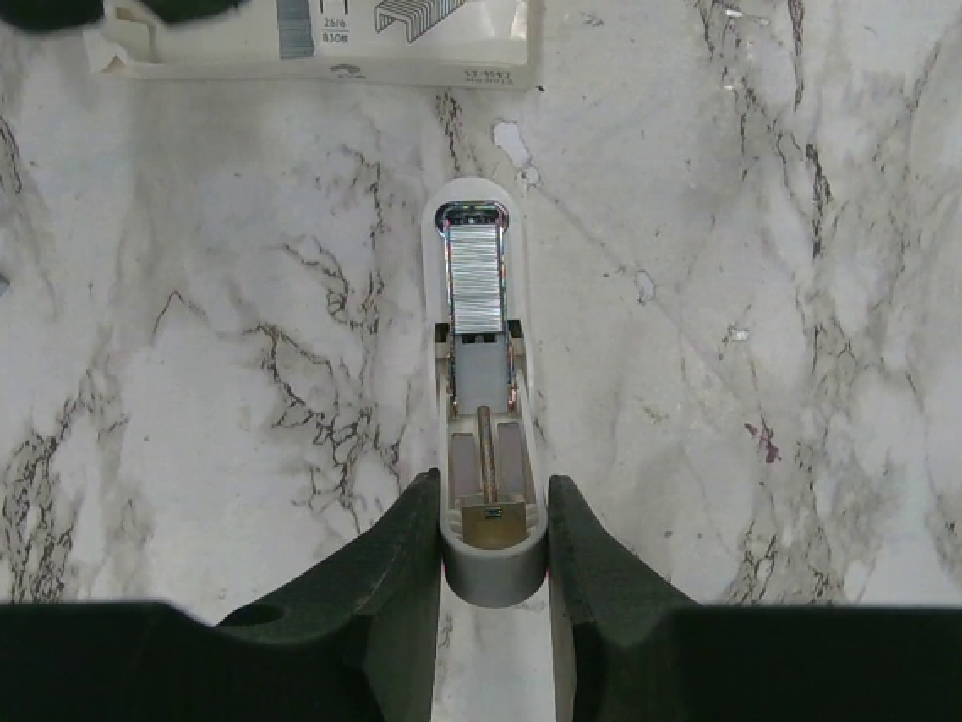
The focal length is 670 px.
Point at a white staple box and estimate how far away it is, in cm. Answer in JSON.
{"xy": [320, 38], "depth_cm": 16.2}
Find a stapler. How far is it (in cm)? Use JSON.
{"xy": [481, 418], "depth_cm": 16.0}
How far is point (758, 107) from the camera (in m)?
0.18
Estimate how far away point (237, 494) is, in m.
0.20
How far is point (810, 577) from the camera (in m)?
0.20
